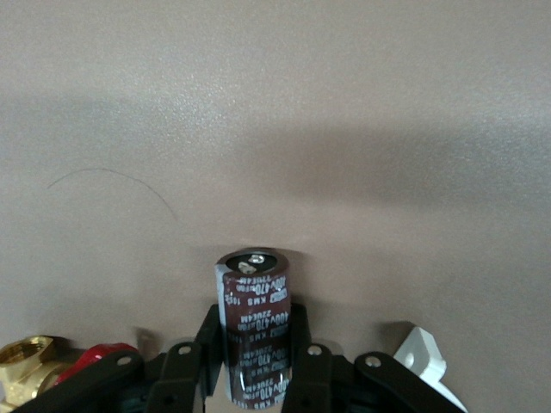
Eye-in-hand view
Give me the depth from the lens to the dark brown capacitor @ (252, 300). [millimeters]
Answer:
124 mm.
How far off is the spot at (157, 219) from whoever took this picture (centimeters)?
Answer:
15.2 cm.
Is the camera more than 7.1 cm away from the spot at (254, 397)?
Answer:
Yes.
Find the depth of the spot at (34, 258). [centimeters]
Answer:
16.4 cm.
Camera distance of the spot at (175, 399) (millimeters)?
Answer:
85 mm.
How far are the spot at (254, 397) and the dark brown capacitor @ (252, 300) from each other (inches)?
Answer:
1.6 in.
